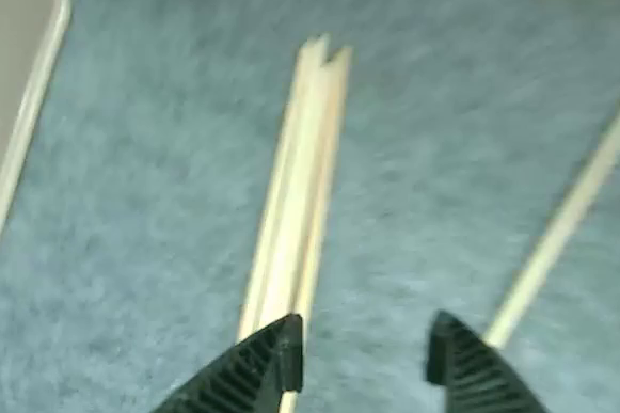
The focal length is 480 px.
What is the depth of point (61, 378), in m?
0.194
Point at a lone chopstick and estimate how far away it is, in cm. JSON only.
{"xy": [581, 193], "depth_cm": 21.8}
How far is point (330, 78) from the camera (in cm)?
22.2
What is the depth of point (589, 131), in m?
0.225
